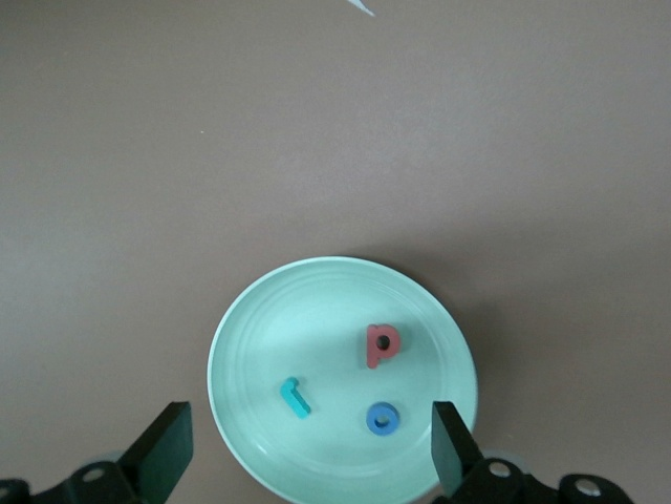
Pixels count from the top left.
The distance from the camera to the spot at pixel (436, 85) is 0.279 meters.
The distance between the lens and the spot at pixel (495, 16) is 0.268 meters.
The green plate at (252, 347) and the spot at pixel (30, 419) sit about 0.227 meters from each other.
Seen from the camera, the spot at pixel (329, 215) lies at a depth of 0.301 meters.
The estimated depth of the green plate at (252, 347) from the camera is 0.316 meters.
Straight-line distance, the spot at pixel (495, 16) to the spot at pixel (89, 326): 0.390 meters.
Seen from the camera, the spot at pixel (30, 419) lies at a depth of 0.362 meters.
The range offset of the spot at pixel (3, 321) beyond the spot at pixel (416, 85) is 0.071 meters.
